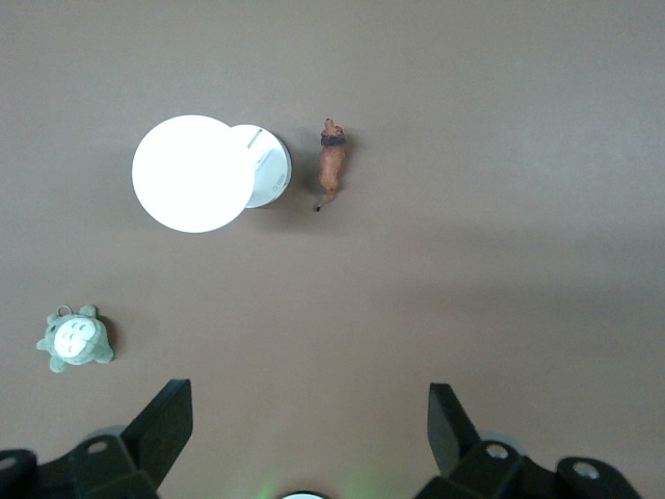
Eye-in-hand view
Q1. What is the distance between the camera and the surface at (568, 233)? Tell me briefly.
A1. The surface at (568, 233) lies at roughly 0.607 meters from the camera.

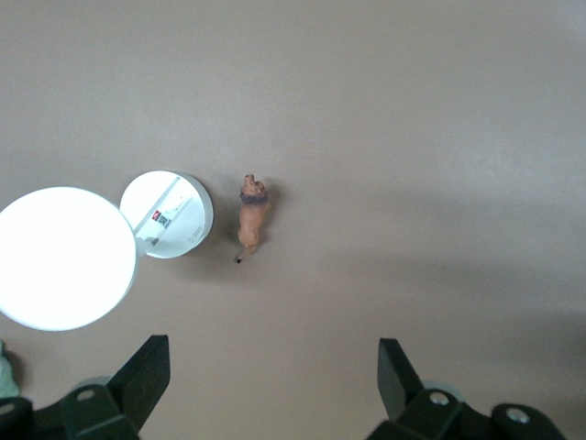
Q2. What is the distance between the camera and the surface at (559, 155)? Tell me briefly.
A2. The surface at (559, 155) lies at roughly 0.457 meters from the camera.

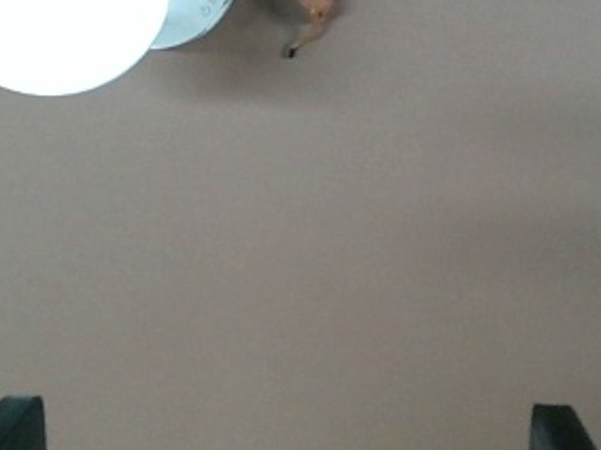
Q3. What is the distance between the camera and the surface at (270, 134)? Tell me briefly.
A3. The surface at (270, 134) lies at roughly 0.635 meters from the camera.

